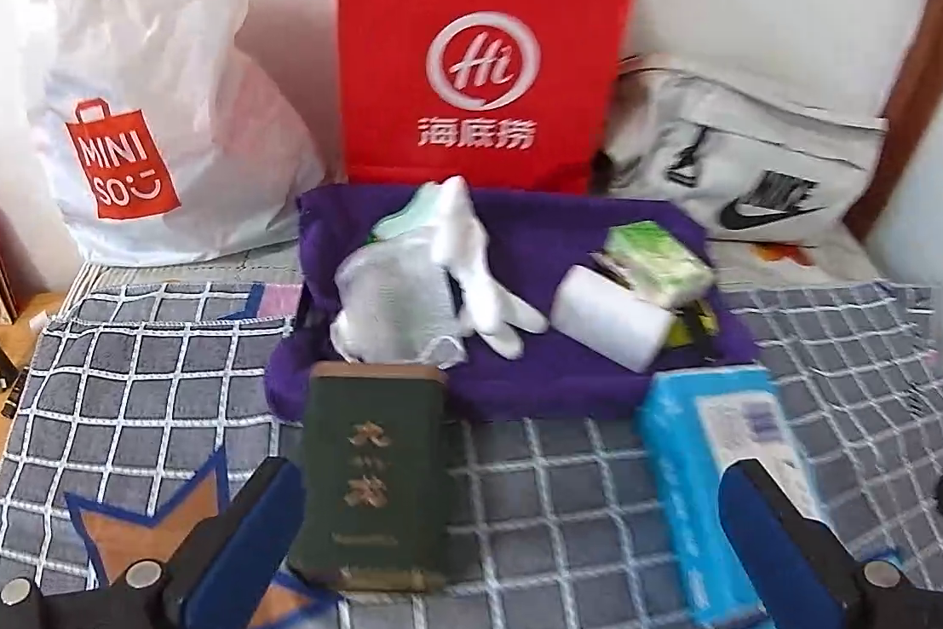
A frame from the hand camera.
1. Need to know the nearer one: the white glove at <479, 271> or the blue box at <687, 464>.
blue box
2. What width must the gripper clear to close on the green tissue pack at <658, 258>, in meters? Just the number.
0.086
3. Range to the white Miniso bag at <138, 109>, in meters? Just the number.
0.257
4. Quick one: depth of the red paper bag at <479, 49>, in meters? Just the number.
0.368
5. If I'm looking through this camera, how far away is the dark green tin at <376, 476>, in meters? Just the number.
0.247
